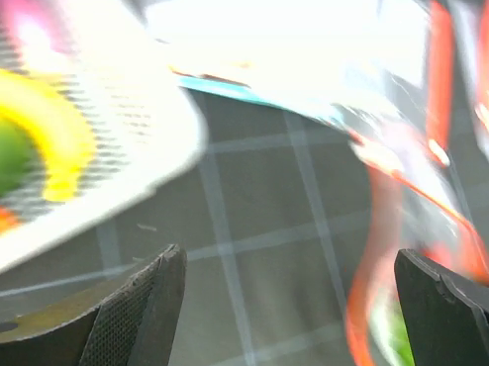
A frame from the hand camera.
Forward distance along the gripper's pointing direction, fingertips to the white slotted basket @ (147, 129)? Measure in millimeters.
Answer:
That'd be 178 millimeters.
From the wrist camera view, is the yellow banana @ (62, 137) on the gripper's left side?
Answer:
yes
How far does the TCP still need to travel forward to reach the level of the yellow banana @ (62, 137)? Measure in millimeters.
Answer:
About 178 millimeters, forward only.
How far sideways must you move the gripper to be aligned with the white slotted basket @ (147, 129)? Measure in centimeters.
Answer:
Probably 12.2 centimeters left.
